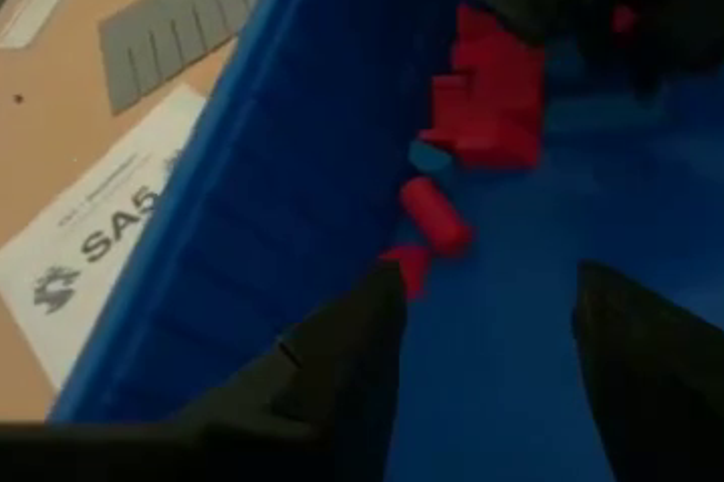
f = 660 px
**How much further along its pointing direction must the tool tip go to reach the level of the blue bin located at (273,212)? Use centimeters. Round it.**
25

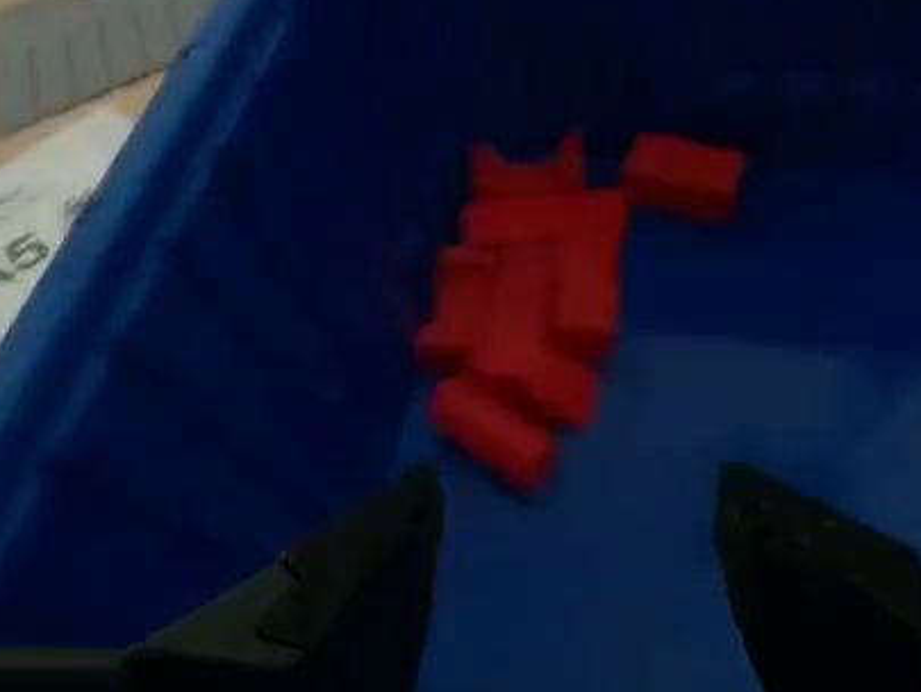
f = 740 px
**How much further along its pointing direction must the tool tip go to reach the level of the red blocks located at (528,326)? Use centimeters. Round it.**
25

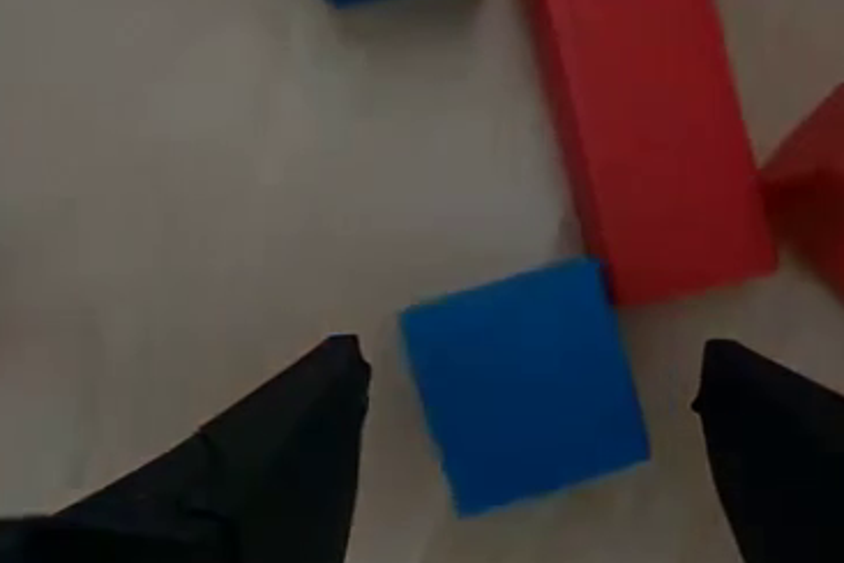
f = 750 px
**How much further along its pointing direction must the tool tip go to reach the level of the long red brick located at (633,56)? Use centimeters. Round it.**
3

